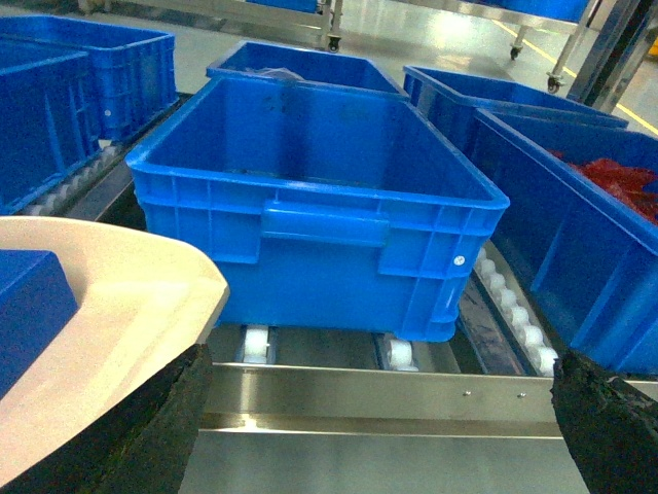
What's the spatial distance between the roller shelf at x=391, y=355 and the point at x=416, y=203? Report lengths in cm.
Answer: approx 15.6 centimetres
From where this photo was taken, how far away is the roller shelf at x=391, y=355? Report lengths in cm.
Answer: The roller shelf at x=391, y=355 sits about 40.3 centimetres away.
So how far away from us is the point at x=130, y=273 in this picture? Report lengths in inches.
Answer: Close to 11.0 inches.
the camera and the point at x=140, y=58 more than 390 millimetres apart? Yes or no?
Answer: yes
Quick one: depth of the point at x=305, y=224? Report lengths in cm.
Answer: That's 33.0 centimetres.
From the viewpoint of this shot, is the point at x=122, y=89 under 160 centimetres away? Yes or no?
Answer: yes
